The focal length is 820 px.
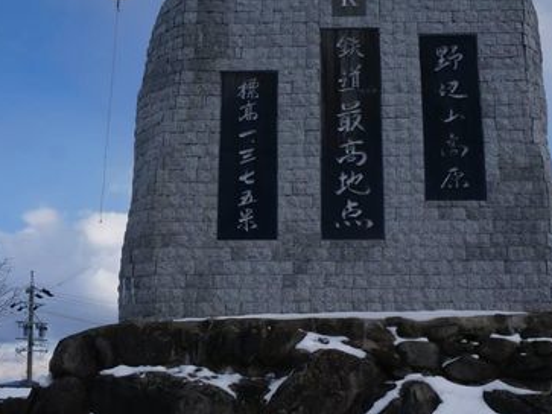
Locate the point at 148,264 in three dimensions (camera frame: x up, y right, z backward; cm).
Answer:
(-75, -168, -1074)

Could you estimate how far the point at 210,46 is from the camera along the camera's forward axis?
11494mm

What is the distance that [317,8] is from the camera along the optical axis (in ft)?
38.0

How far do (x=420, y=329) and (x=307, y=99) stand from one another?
3546mm

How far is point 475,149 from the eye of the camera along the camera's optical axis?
1108 cm

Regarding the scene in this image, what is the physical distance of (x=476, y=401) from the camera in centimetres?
900

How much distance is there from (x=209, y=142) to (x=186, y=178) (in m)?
0.60

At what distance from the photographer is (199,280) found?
1062cm

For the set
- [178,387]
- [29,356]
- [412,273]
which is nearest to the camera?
[178,387]

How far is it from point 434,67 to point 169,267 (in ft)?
14.9

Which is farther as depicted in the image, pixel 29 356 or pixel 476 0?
pixel 29 356

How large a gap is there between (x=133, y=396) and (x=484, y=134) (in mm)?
5781

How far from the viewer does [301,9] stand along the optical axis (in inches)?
456

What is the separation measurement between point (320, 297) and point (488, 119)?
133 inches

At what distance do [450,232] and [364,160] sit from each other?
1.48m

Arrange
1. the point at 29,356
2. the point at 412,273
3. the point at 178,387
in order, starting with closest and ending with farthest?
1. the point at 178,387
2. the point at 412,273
3. the point at 29,356

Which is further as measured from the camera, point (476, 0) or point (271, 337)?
point (476, 0)

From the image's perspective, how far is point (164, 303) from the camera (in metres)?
10.6

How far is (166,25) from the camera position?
11.9 metres

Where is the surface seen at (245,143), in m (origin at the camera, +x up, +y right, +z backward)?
(0.86, -0.41, -11.15)

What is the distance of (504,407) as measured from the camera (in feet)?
29.2

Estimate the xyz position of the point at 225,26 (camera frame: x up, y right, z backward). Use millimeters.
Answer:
(2537, -708, -11565)

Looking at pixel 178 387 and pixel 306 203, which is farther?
pixel 306 203
